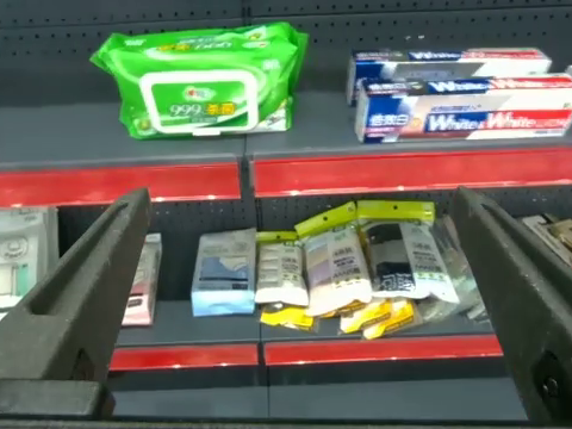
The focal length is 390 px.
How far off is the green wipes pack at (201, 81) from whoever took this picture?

Close to 38.8 centimeters.

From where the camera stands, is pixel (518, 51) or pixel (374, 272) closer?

Pixel (518, 51) is closer to the camera.

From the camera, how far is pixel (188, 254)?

Close to 86.4 centimeters.

